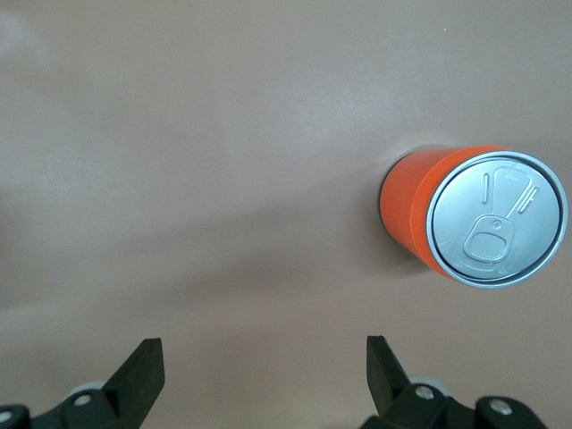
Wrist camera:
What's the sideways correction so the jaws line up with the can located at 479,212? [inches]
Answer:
right 9.4 in
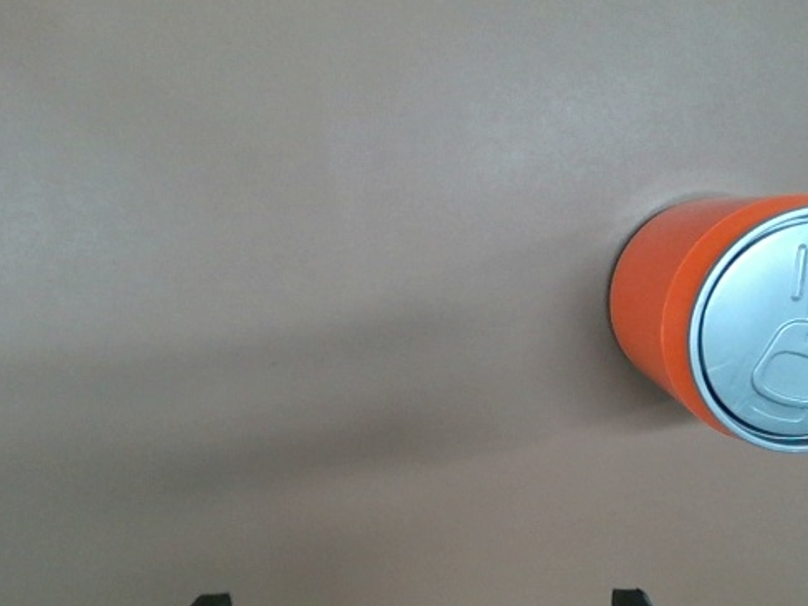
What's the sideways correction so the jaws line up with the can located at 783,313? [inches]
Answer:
right 8.7 in
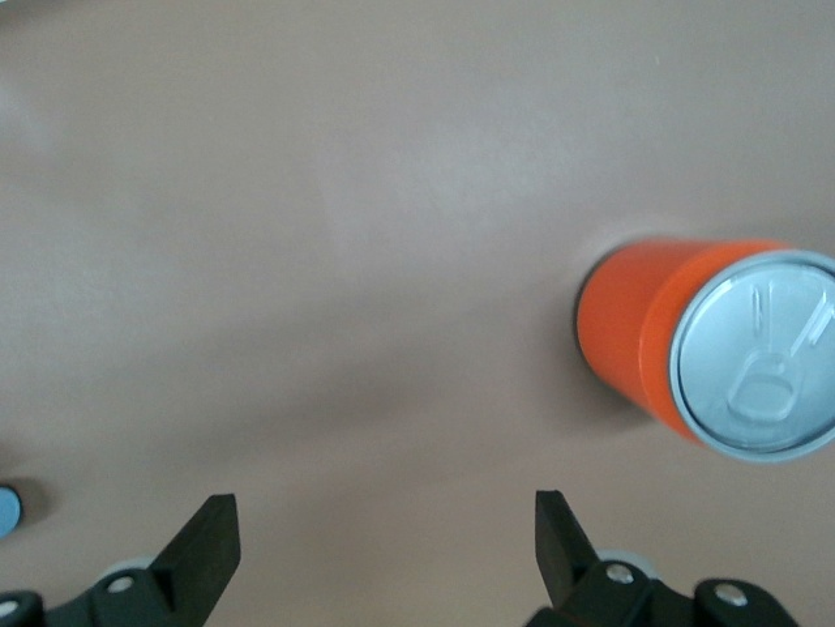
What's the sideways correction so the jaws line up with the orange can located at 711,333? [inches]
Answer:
right 9.2 in
